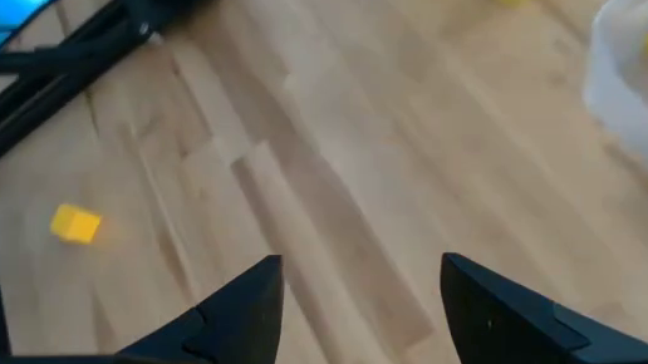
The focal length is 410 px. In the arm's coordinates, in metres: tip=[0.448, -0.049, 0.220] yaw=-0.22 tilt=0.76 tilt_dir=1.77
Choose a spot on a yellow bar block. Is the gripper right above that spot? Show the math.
Yellow bar block: at (75, 222)
Where the gripper would land: (446, 313)
Error right in the picture ≈ -0.360 m
Error up in the picture ≈ 0.093 m
Picture right, in the arm's axes = (cos(yaw), sin(yaw)) = (cos(-0.22), sin(-0.22)) = (0.976, -0.218)
Picture up, in the arm's axes = (-sin(yaw), cos(yaw)) = (0.218, 0.976)
Move = error right × picture right + error up × picture up = -0.360 × (0.976, -0.218) + 0.093 × (0.218, 0.976) = (-0.331, 0.169) m
Target = tip + move = (0.448, -0.049) + (-0.331, 0.169) = (0.117, 0.120) m
Distance to move = √((-0.331)² + 0.169²) = 0.372 m
Lined up (within 0.02 m)? 0.372 ≥ 0.02, so no
